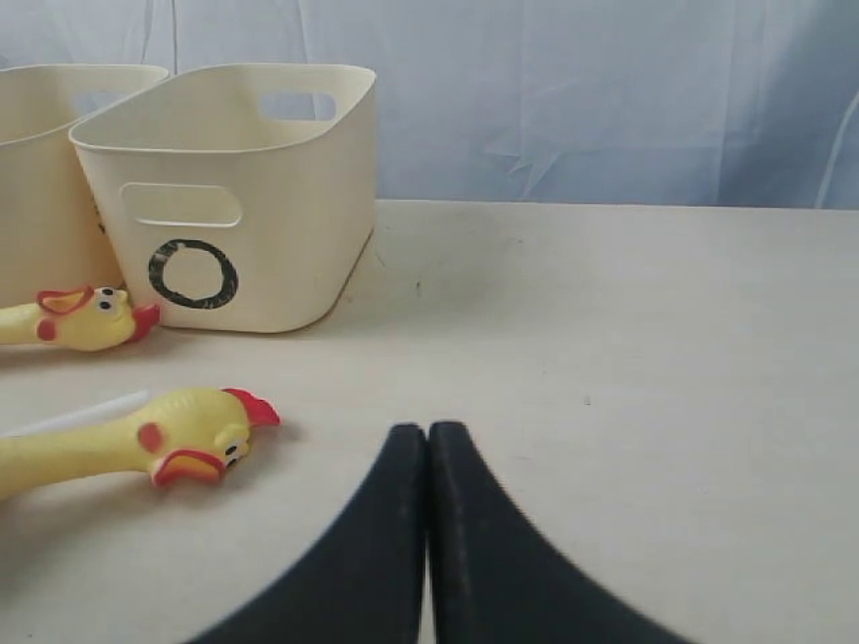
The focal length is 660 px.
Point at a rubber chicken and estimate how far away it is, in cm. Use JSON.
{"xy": [87, 318], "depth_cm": 44.8}
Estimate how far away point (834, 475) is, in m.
0.362
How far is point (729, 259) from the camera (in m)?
0.571
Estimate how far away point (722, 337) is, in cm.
47.4
